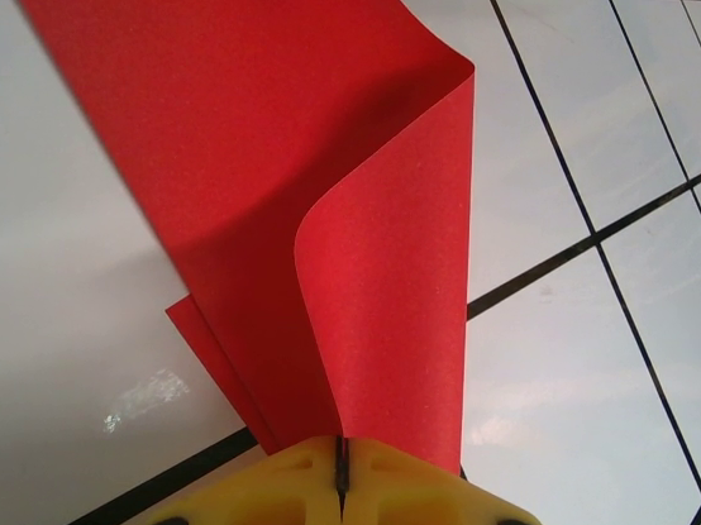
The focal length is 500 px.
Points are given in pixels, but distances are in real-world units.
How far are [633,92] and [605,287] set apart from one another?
10.9 centimetres

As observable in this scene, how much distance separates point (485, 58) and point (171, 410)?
146 mm

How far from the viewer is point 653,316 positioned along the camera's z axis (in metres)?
0.187

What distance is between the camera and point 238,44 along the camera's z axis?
112 mm

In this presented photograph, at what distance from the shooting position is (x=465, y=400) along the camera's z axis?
12.3 cm

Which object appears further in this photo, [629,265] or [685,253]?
[685,253]

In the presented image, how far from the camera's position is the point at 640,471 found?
158 mm

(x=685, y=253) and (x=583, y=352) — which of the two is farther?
(x=685, y=253)

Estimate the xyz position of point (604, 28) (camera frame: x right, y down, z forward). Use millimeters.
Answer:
(114, -106, 231)

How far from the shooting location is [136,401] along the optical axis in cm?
8.2

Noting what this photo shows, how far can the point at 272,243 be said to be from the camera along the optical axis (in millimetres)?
102

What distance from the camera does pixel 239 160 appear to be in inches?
4.10

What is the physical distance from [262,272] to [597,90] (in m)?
0.179

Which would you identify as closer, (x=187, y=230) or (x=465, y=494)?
(x=465, y=494)

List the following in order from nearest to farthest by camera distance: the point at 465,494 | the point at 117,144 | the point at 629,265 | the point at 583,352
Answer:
1. the point at 465,494
2. the point at 117,144
3. the point at 583,352
4. the point at 629,265

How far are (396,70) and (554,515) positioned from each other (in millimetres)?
126

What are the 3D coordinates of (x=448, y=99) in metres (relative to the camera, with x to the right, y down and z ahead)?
(0.028, -0.046, 0.144)

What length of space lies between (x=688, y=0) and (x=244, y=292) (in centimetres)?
35.1

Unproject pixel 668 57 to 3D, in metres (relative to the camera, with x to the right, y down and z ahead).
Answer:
(0.166, -0.107, 0.268)

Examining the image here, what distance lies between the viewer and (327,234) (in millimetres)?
109

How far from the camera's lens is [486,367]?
13.1 centimetres

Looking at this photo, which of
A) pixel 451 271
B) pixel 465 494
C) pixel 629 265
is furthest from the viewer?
pixel 629 265

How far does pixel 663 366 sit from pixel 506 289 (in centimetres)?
8.5
